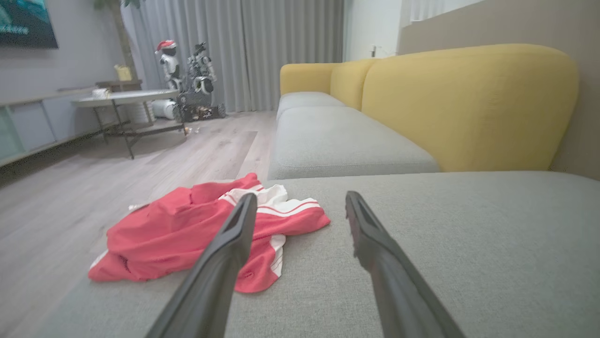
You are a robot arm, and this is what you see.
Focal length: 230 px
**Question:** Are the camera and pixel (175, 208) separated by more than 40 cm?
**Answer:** no

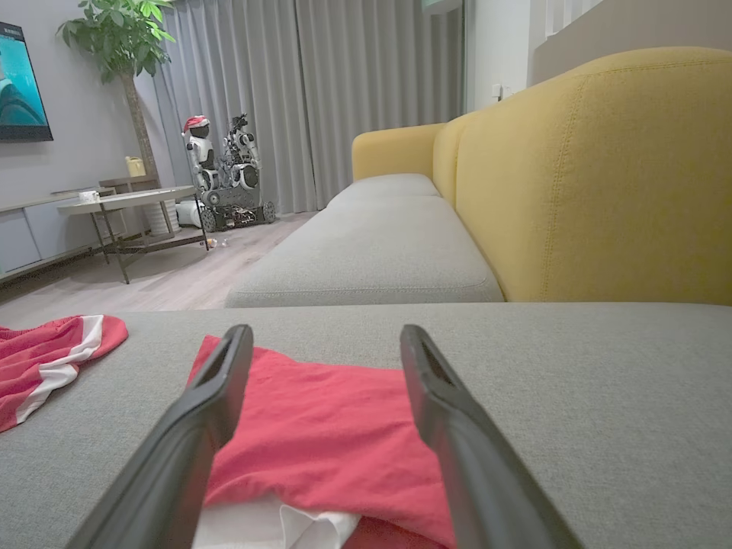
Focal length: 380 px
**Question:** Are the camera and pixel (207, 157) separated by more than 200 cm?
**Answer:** yes

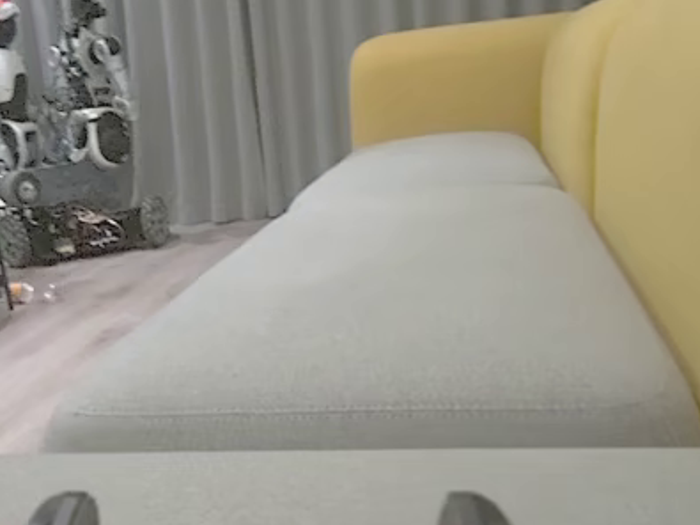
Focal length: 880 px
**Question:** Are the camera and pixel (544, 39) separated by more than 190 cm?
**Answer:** yes

